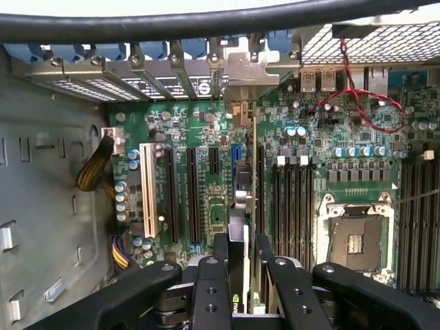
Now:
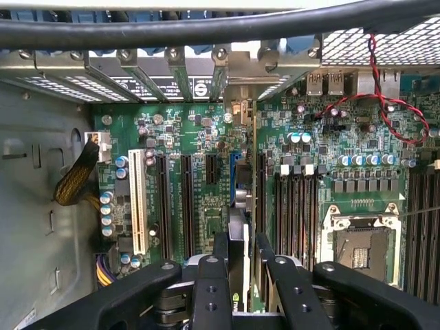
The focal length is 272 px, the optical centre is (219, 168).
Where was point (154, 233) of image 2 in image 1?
[163, 219]
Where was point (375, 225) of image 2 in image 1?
[369, 212]
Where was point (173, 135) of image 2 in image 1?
[179, 130]
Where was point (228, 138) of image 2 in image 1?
[230, 132]
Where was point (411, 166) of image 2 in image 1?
[402, 156]
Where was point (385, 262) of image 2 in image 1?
[379, 248]
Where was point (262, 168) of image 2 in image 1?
[260, 159]
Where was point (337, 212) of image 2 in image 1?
[332, 200]
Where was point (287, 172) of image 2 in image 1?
[283, 163]
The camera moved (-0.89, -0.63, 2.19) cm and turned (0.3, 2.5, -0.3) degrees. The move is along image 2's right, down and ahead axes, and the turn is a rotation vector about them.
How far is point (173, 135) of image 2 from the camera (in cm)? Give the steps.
Match in image 1: (179, 130)
Lens distortion: small
With the camera's turn undone = (179, 130) rotated by (-0.3, -2.5, 0.3) degrees = (167, 131)
Disparity in x = 167 - 173 = -6 px, too small to triangulate
Estimated depth ≈ 22.7 cm
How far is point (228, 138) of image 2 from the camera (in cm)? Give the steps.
Match in image 1: (230, 132)
Lens distortion: small
With the camera's turn undone = (230, 132) rotated by (-0.3, -2.5, 0.3) degrees = (218, 134)
Disparity in x = 218 - 228 = -10 px
Pixels from centre = 218 - 219 = -1 px
Depth = (focal length * move right - pixels from centre * move ahead) / disparity = (272 * (-0.89) - (-1) * 2.19) / (-10) = (-242.08 - (-2.19)) / (-10) = -239.89 / (-10) = 24.0 cm
